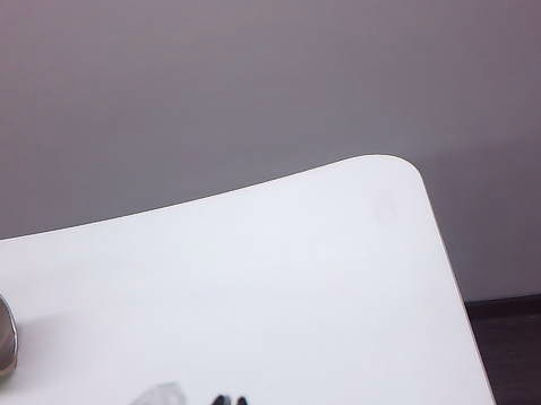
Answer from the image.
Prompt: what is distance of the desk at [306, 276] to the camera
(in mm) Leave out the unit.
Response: 391

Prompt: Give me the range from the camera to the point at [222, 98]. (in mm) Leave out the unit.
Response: 758

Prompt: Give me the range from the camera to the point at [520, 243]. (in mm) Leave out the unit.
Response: 956

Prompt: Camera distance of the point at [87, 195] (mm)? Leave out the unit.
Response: 906

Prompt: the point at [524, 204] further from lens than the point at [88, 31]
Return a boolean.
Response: True

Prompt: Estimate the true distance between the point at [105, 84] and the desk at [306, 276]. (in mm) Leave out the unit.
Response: 503

